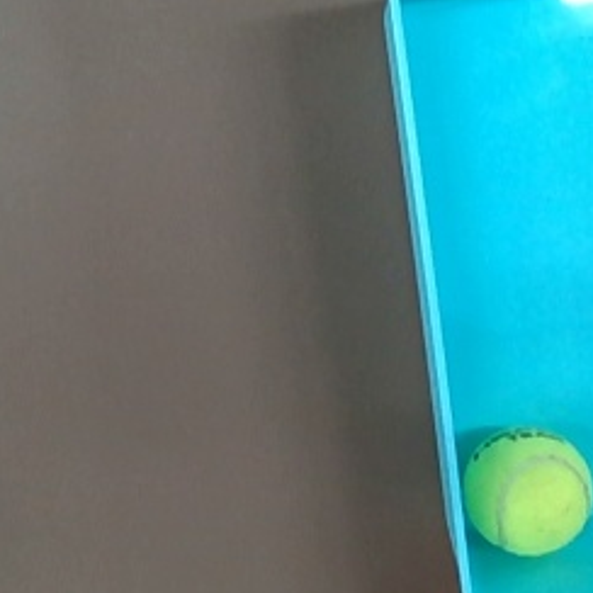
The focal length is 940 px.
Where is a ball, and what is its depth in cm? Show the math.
Location: (531, 489)
Edges: (528, 431), (528, 557)
Apparent size = 557 - 431 = 126 px
Actual size ≈ 6.4 cm
Depth = focal length × actual size / apparent size = 940 × 6.4 / 126 = 47.7 cm
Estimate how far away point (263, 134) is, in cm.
49.4
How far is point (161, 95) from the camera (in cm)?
49.1
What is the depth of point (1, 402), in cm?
51.7
